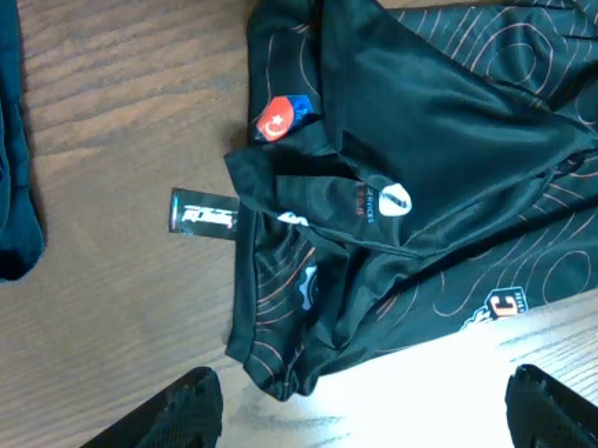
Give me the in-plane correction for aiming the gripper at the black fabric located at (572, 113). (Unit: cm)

14.7 centimetres to the right and 0.8 centimetres up

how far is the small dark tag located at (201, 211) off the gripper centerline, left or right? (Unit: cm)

11.3 centimetres to the left

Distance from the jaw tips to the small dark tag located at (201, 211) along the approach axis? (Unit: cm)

21.3 centimetres

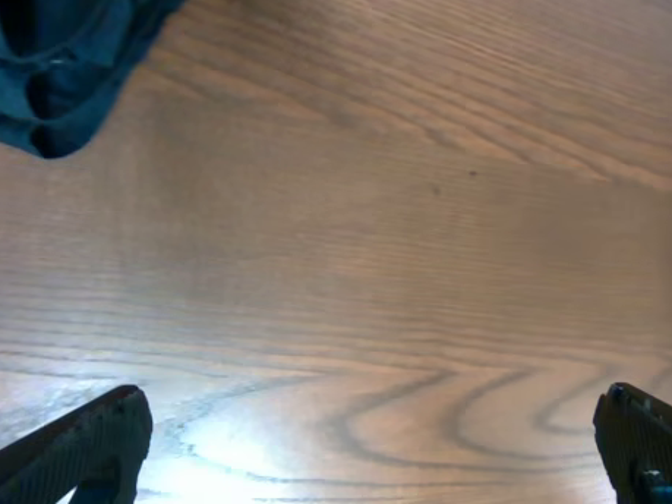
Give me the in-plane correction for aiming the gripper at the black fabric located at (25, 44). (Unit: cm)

15.7 centimetres to the left and 5.8 centimetres up

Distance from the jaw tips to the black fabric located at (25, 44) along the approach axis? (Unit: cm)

15.8 centimetres

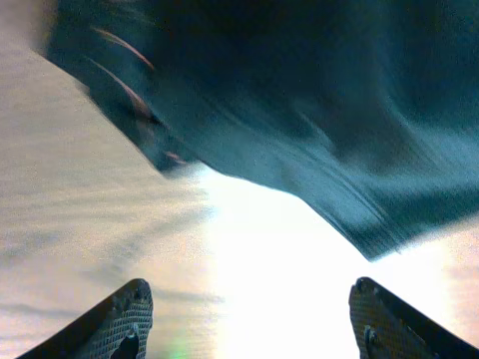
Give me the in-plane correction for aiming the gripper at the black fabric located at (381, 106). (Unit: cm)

5.0 centimetres to the right and 4.3 centimetres up

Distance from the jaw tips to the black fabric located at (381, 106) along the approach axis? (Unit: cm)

5.3 centimetres

